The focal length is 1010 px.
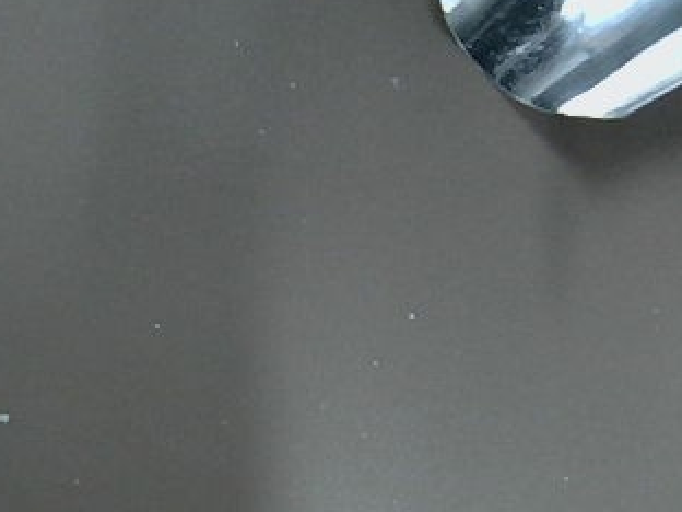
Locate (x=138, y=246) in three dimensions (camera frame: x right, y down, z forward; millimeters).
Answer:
(-57, -3, 282)

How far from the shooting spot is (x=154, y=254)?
11.11 inches

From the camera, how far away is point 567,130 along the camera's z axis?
27.8 cm

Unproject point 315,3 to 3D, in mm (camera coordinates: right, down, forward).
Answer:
(-7, -68, 278)

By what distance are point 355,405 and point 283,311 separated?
0.110 feet

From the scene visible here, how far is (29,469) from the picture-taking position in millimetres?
286

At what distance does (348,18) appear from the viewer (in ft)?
0.911

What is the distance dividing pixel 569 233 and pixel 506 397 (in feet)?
0.159

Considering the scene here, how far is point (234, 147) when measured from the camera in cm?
28.0

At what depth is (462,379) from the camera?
28.3cm

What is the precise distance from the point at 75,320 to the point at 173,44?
0.268ft

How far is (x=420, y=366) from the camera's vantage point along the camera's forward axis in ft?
0.927

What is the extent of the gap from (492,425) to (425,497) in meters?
0.028

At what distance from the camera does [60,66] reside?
280 mm

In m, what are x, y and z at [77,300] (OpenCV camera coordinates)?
(-0.075, 0.013, 0.283)

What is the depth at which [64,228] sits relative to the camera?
0.282 m

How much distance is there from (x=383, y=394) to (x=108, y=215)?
0.092m
